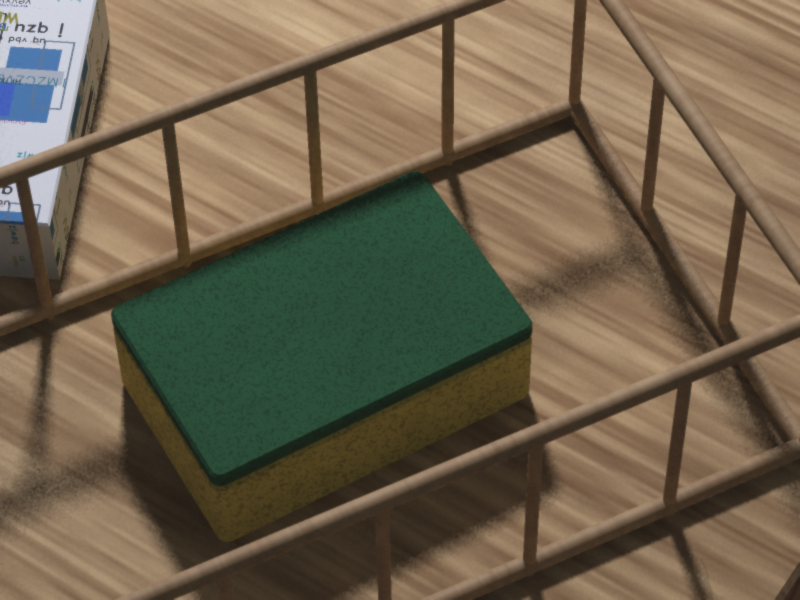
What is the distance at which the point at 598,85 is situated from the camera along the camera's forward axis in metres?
0.929

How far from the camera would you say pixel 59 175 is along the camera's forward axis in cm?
87.1

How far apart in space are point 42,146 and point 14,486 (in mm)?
115

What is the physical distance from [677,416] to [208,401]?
140 mm

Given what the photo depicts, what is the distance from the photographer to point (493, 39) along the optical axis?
94.2cm

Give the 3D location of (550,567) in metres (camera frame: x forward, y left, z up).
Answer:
(0.819, -0.046, -0.081)

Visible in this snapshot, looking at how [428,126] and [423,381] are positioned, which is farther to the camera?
[428,126]

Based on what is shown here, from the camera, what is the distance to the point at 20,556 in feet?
2.700

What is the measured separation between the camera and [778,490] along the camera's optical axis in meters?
0.834

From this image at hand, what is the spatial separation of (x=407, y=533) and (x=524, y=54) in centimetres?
19.6

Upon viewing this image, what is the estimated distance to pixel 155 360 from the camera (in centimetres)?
81.7

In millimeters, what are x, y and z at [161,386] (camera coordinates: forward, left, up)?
(812, 72, -26)

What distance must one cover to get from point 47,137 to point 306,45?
10.9 centimetres

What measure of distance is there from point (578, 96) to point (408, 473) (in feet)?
0.505

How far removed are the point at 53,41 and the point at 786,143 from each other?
0.815 ft

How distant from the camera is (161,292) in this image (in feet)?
2.729

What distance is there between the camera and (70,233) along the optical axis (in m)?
0.895

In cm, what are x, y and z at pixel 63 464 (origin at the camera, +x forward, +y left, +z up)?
(84.2, 10.5, -5.1)

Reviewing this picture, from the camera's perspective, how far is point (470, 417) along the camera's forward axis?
0.843 meters
